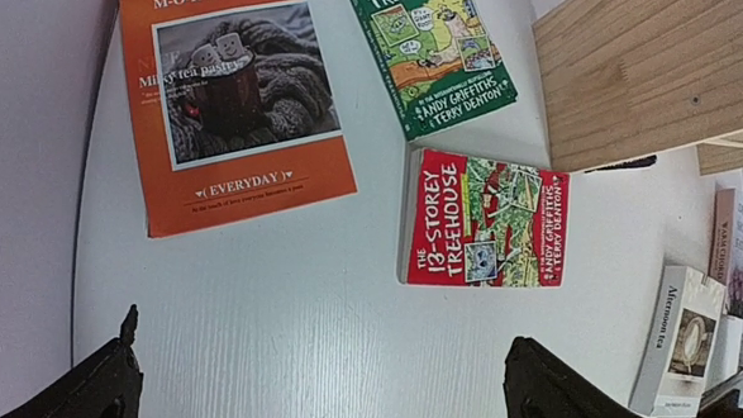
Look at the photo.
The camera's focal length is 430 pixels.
If this image were spun half a turn, would the gripper appear right of the green book @ (446, 77)?
yes
Placing cropped thumbnails of the green book @ (446, 77) and the orange book @ (238, 128) side by side in their original left-to-right order, which would be at the right end, the green book @ (446, 77) or the orange book @ (238, 128)?
the green book
Scanning the camera image from right to left, does the orange book @ (238, 128) show up earlier than the gripper?
no
